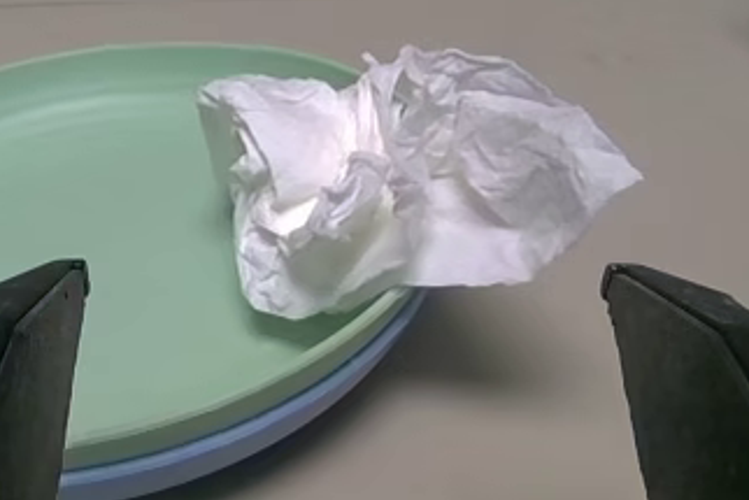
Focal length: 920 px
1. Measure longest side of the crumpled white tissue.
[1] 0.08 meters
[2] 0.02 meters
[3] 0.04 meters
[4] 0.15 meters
[1] 0.08 meters
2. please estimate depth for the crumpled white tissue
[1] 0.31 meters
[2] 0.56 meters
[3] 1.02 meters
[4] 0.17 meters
[4] 0.17 meters
